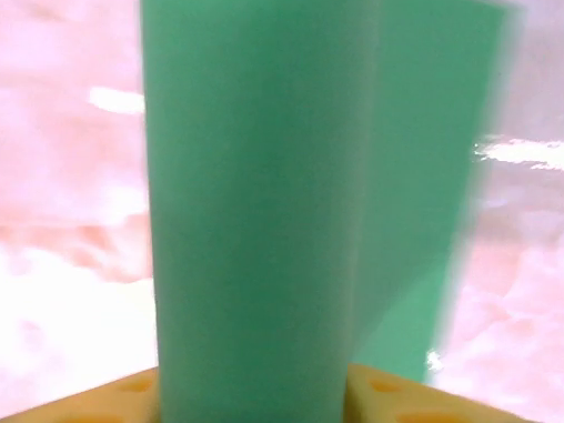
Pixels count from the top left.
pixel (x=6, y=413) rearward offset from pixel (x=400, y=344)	3.0 centimetres
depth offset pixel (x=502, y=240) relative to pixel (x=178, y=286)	6.6 centimetres
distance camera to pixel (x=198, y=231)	5.6 centimetres
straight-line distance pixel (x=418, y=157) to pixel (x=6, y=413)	18.2 centimetres
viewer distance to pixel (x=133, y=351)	15.0 centimetres
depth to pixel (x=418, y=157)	12.1 centimetres
